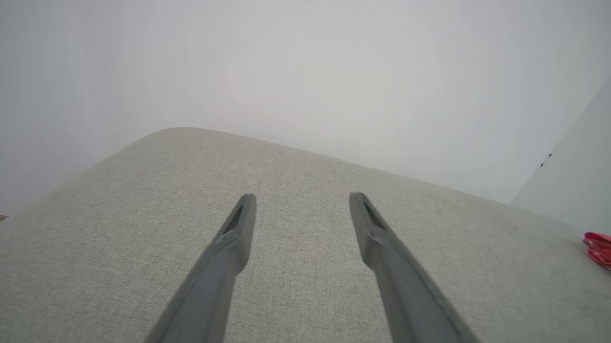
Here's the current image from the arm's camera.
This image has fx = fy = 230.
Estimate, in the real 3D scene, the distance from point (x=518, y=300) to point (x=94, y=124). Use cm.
about 98.0cm
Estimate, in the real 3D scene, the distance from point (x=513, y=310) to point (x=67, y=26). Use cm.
about 97.3cm
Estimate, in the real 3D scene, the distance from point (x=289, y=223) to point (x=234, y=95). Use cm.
about 44.9cm
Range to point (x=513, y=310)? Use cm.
about 24.1cm
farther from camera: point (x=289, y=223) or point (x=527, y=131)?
point (x=527, y=131)
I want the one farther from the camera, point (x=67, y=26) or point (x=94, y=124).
point (x=94, y=124)
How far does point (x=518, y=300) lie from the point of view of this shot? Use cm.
about 25.0cm
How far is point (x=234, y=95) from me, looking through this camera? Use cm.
about 61.4cm
